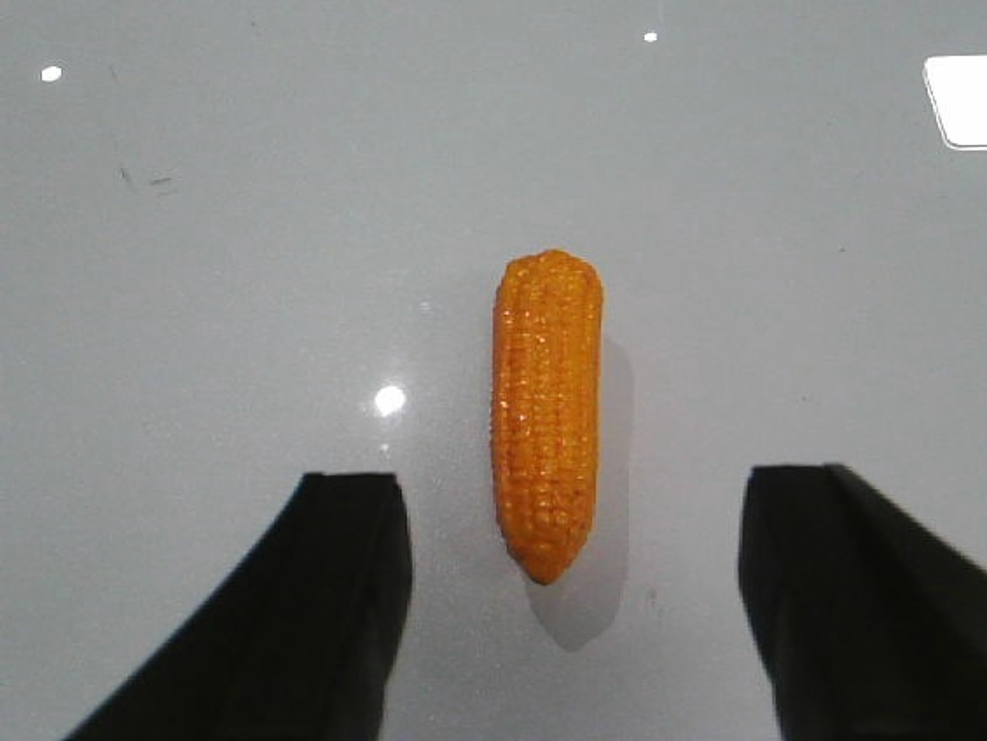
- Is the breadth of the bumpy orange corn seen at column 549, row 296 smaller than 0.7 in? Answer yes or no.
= no
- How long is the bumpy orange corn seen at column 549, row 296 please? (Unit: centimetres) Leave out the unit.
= 13.1
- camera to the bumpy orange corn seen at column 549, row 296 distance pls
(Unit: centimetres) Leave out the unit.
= 34.3
